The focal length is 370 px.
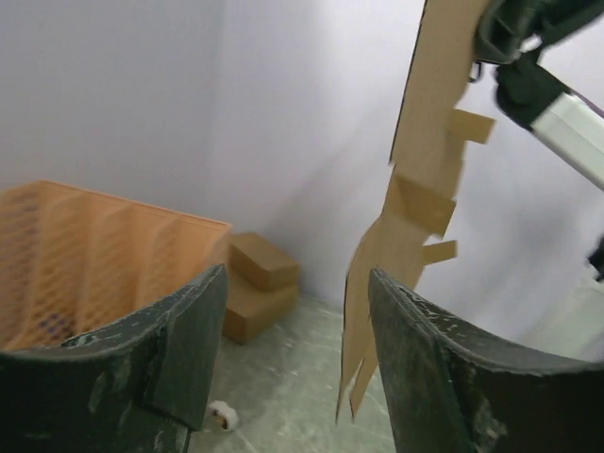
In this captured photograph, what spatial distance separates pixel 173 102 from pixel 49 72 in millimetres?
269

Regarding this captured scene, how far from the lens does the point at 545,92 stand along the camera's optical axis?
1.343ft

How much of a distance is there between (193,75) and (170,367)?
2.812 feet

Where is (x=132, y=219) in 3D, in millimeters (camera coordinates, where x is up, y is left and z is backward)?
(15, 264, -576)

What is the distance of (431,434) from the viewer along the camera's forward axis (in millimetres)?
82

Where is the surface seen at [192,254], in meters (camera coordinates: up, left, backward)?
(-0.040, 0.170, -0.582)

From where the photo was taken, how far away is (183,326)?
0.093 m

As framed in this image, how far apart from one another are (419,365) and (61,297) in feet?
2.094

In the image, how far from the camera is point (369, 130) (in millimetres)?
807

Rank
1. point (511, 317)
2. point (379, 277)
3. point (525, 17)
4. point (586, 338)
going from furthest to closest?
1. point (511, 317)
2. point (586, 338)
3. point (525, 17)
4. point (379, 277)

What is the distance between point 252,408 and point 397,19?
769 millimetres

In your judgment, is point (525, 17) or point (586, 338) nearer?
point (525, 17)

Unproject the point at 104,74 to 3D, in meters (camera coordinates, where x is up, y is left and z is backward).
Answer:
(0.265, 0.337, -0.626)

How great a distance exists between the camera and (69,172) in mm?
625

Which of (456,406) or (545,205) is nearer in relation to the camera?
(456,406)

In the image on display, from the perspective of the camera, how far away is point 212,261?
51.5 cm

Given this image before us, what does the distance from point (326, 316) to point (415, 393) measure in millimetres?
781

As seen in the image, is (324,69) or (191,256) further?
(324,69)

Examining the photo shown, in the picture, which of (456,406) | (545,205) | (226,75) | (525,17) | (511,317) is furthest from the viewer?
(226,75)

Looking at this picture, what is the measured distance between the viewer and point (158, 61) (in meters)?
0.722

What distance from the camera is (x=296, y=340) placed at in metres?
0.759

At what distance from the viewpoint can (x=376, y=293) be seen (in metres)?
0.136

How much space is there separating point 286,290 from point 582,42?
0.737 metres
